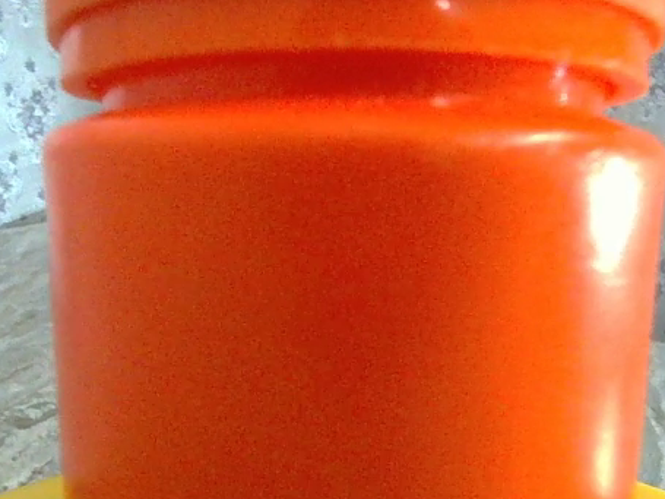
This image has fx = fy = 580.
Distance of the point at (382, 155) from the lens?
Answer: 43 millimeters
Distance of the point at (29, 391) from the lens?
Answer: 353 millimeters
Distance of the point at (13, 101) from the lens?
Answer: 540 millimeters
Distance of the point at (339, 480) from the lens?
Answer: 46 millimeters
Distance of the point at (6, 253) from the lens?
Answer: 507 millimeters
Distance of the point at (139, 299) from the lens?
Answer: 46 millimeters
